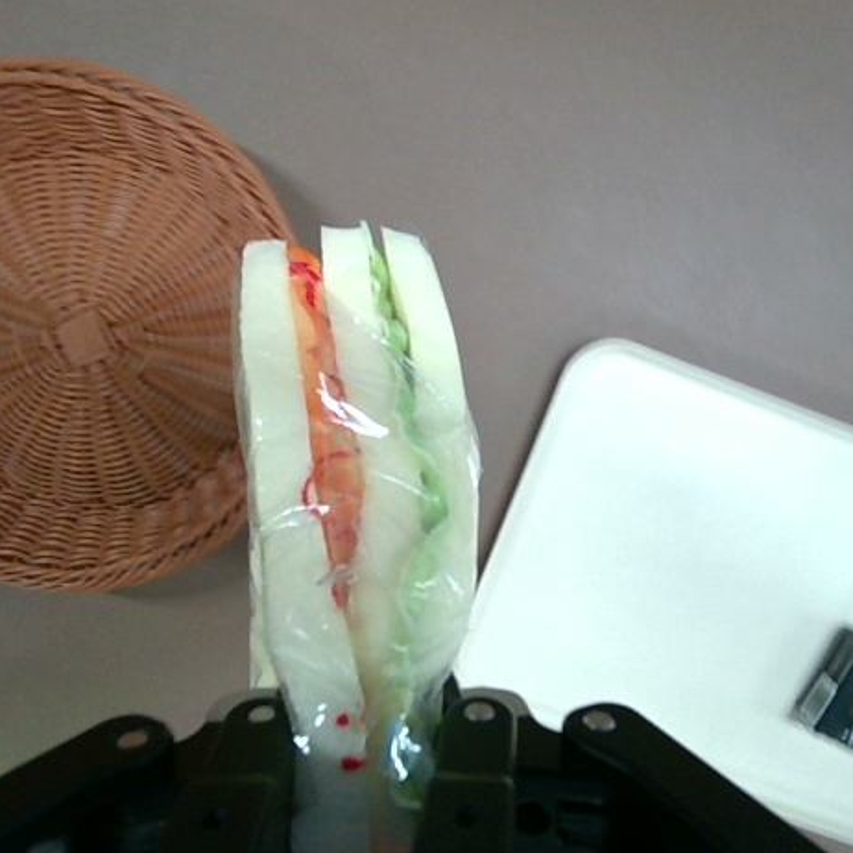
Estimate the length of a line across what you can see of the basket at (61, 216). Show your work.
Real size ≈ 28.9 cm
Edges: (76, 63), (76, 589)
Size in pixels = 589 - 63 = 526 px
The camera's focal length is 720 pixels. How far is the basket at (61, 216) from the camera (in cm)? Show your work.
Depth = focal length * real size / size in pixels = 720 * 28.9 / 526 = 39.6 cm
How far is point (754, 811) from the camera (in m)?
0.092
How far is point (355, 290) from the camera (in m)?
0.140
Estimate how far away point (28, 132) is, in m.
0.403
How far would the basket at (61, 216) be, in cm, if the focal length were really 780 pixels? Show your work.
Depth = focal length * real size / size in pixels = 780 * 28.9 / 526 = 42.9 cm
